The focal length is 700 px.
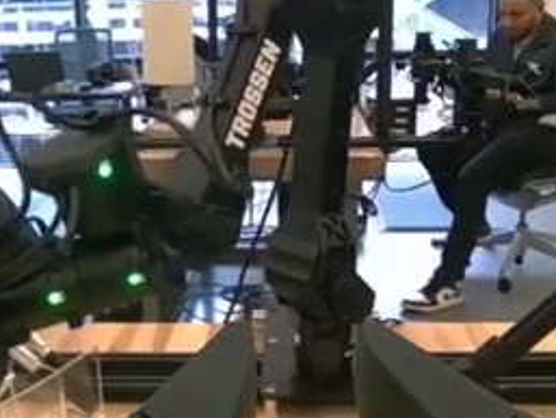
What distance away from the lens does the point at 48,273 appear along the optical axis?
1.579ft

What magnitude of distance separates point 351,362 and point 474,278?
98.20 inches

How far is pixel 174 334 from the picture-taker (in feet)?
2.72

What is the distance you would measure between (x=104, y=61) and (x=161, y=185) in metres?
3.67

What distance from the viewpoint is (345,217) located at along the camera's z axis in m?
0.71

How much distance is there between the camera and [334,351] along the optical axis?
2.208 feet

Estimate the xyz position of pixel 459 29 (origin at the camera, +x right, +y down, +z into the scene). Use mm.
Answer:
(1053, -1043, 4174)

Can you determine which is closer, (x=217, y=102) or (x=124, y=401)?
(x=217, y=102)

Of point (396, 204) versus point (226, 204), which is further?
point (396, 204)

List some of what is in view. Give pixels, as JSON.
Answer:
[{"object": "person", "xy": [513, 122]}]

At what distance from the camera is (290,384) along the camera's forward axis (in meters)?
0.68

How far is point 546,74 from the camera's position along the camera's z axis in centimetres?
272.5

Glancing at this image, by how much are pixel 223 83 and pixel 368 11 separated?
0.475ft

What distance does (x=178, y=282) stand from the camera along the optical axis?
1.713ft

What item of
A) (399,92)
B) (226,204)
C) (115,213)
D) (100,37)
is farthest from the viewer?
(100,37)

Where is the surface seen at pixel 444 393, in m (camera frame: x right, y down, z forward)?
(0.019, 0.021, 0.080)

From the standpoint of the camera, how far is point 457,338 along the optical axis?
2.589ft

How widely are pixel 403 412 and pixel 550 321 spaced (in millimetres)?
627
